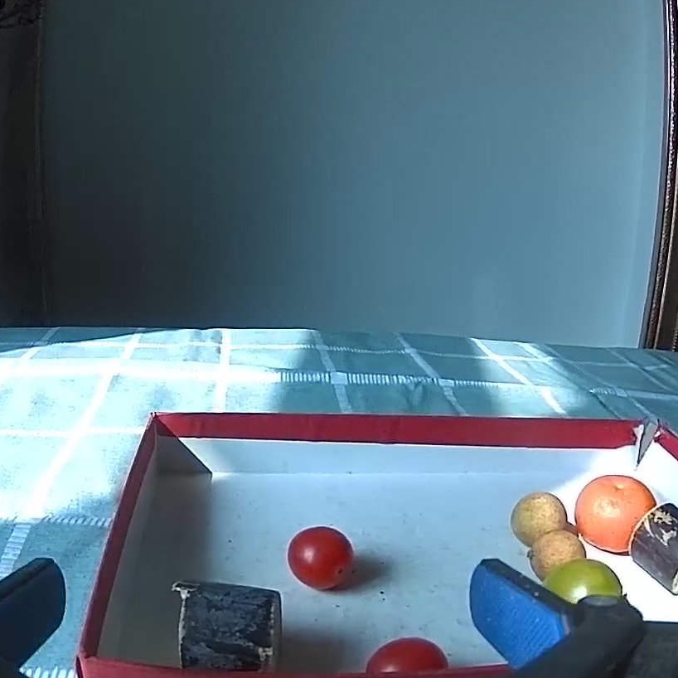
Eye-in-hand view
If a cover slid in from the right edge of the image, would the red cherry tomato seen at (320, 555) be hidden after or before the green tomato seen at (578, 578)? after
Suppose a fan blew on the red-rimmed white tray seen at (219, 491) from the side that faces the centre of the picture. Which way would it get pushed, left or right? left
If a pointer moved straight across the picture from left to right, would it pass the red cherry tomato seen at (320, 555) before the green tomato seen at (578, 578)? yes
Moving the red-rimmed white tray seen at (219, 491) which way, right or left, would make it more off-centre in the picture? left
